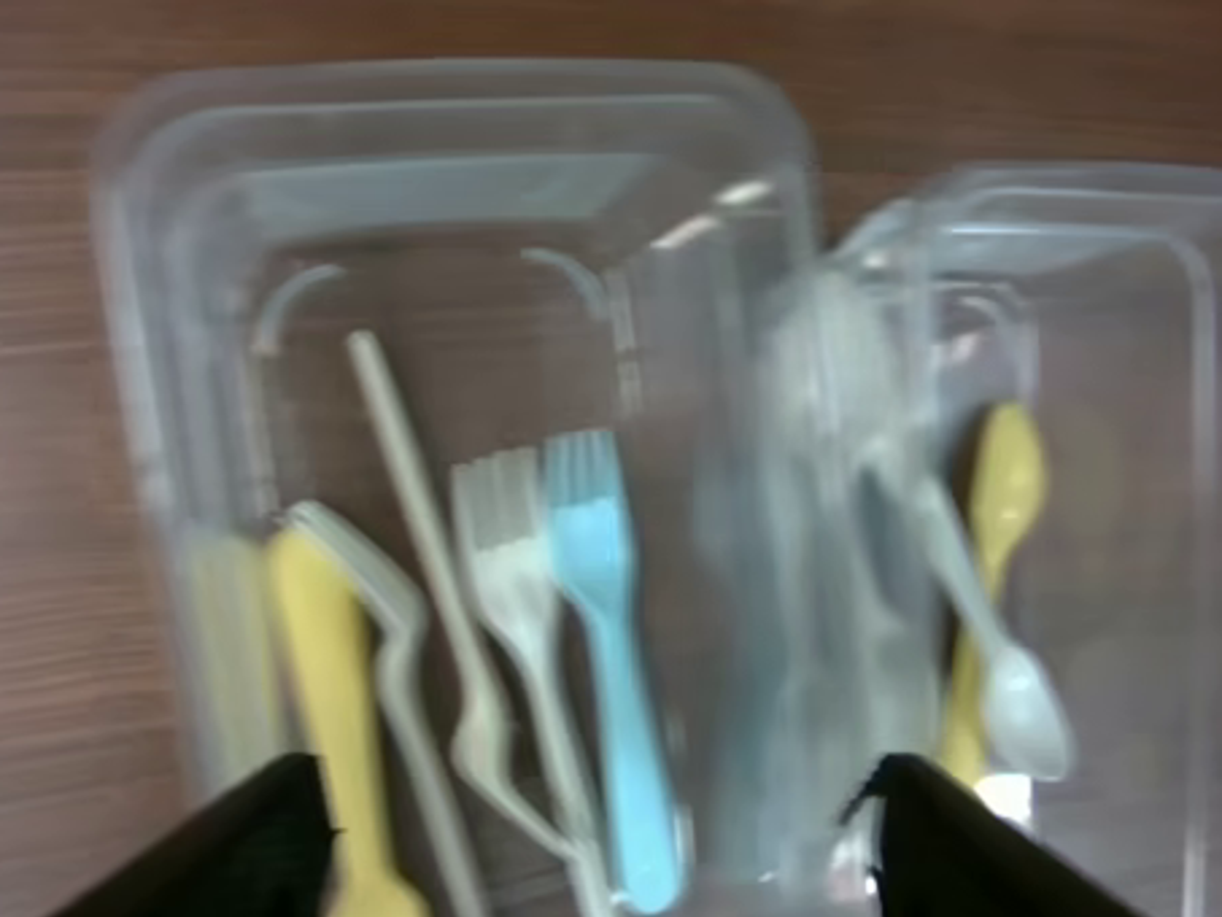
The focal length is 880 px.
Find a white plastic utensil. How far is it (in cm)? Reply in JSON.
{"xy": [495, 511], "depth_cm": 26.5}
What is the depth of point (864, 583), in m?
0.300
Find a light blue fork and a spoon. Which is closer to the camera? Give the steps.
Light blue fork: at (586, 484), depth ≈ 27.2 cm
Spoon: at (1023, 716), depth ≈ 31.0 cm
Compare the depths: 27.2 < 31.0
Answer: light blue fork
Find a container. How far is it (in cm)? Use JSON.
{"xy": [532, 214], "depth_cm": 26.1}
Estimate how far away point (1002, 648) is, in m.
0.305
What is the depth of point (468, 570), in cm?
26.4
